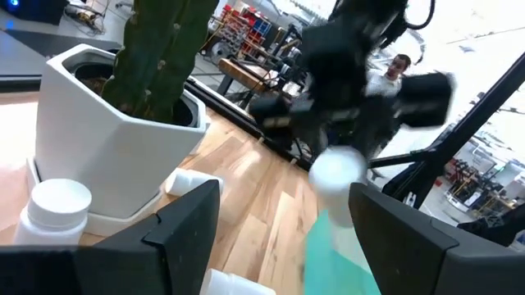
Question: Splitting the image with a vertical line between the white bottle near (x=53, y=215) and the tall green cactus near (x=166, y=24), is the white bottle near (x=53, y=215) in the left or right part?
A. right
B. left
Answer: B

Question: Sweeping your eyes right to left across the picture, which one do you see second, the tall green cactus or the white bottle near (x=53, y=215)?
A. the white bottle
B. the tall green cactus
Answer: A

